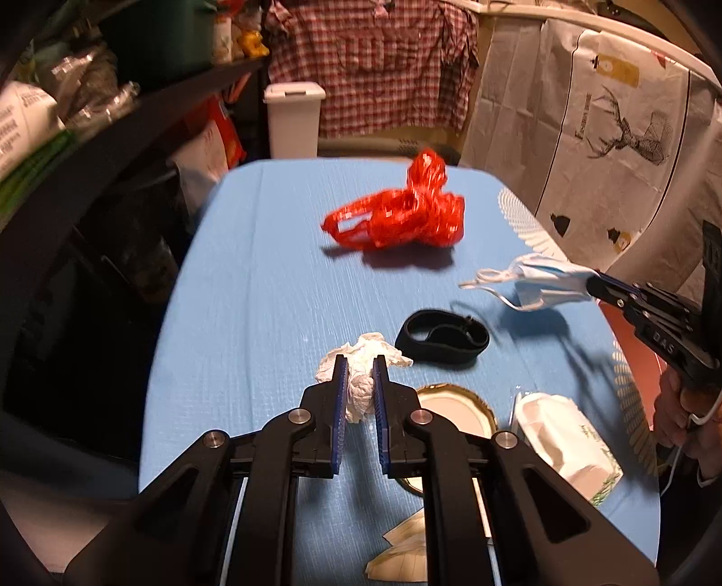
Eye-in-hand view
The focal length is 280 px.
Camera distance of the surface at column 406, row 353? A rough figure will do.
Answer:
Estimated at 19 cm.
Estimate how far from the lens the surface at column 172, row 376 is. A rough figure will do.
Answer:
Roughly 16 cm.
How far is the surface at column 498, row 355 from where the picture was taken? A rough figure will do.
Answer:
21 cm.
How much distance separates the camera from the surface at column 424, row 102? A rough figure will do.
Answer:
Close to 91 cm.
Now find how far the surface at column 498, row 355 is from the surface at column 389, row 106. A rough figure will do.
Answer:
approx 107 cm
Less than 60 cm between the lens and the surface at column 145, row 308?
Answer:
Yes
